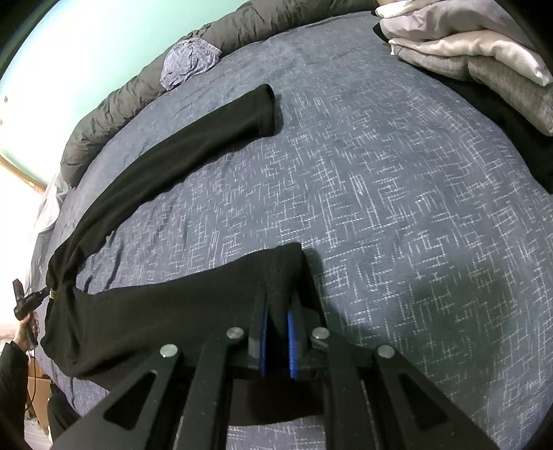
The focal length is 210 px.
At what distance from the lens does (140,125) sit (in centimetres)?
57.5

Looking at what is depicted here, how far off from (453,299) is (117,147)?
94.5 cm

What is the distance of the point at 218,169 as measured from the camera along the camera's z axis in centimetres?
24.7

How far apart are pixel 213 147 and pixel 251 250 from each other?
6.32 inches

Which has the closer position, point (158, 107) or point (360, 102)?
point (360, 102)

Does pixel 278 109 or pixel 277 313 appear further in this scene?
pixel 278 109

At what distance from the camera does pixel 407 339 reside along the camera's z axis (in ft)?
0.299

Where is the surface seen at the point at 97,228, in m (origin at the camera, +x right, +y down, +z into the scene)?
(-0.370, -0.017, 0.325)

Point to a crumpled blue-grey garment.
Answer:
[190, 62]

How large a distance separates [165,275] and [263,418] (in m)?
0.175

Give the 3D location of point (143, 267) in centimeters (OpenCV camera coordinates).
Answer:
(-17.5, 4.1, 23.8)

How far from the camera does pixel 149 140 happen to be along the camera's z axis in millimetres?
427

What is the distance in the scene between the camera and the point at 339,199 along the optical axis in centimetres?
15.4

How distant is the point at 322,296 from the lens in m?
0.129

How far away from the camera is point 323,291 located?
5.11 inches

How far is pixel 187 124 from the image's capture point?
364 mm

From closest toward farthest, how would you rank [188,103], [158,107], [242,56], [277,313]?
[277,313], [188,103], [242,56], [158,107]

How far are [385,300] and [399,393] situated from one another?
0.070 m
